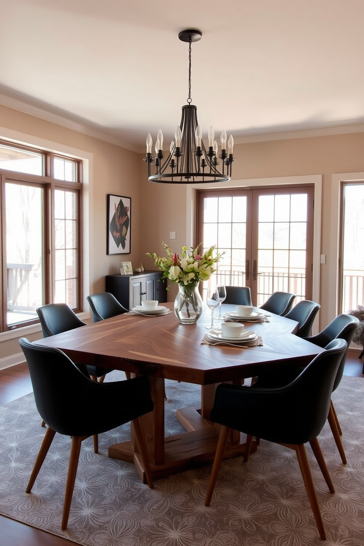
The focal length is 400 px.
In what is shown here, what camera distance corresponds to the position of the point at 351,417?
305 cm

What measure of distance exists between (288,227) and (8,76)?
3.66 m

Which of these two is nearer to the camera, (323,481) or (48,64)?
(323,481)

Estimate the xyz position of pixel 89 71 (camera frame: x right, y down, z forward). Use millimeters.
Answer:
(-765, -1665, 3324)

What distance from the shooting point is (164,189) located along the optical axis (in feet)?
19.5

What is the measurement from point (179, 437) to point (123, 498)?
55cm

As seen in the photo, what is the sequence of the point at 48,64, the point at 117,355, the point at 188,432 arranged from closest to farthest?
the point at 117,355, the point at 188,432, the point at 48,64

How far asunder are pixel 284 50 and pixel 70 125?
2674 millimetres

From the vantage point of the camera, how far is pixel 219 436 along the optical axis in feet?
6.52

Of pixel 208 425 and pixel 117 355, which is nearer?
pixel 117 355

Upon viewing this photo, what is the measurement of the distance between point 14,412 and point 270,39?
3.30 m

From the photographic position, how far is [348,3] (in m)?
2.35

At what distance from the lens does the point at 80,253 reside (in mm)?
5180

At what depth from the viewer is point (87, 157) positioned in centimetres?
499

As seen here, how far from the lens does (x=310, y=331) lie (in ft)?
10.2

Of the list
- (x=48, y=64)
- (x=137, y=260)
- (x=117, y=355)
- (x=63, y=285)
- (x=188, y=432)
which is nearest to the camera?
(x=117, y=355)

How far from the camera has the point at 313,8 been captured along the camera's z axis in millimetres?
2402

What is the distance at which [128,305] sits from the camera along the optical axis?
519cm

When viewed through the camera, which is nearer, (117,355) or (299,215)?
(117,355)

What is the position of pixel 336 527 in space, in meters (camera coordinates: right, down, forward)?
(0.71, 1.17, 1.85)

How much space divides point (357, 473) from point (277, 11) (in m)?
2.76

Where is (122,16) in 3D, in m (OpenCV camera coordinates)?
(-0.37, -1.59, 2.49)

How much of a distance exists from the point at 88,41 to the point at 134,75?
2.08 ft
